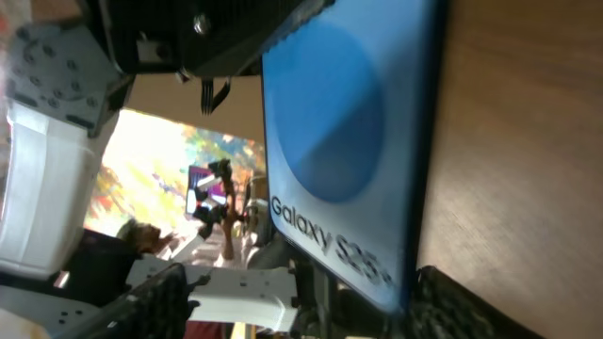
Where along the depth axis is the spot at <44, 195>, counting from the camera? 25.4 cm.
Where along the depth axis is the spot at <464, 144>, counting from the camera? 38.1 cm.
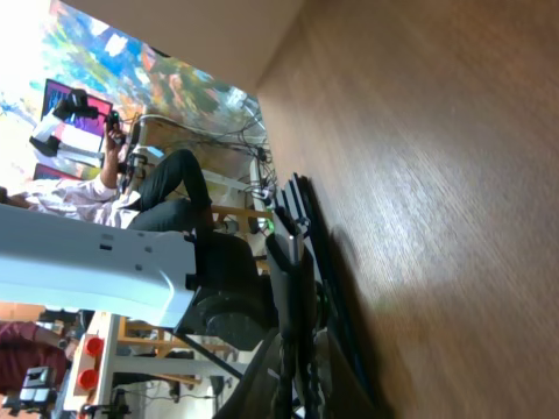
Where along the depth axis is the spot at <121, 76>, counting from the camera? 225.8 cm.
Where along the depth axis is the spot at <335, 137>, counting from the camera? 48.2 cm.
